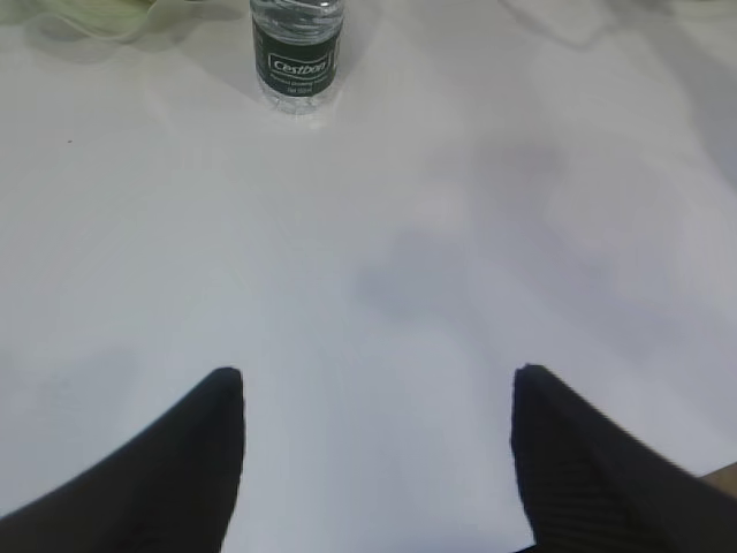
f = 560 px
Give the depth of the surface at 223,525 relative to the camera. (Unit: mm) 106 mm
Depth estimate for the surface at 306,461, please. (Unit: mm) 346 mm
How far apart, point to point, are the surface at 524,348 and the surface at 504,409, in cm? 4.4 cm
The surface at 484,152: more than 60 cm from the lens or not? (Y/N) N
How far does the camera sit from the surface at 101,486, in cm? 7.6 cm
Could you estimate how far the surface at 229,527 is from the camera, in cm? 32.9 cm
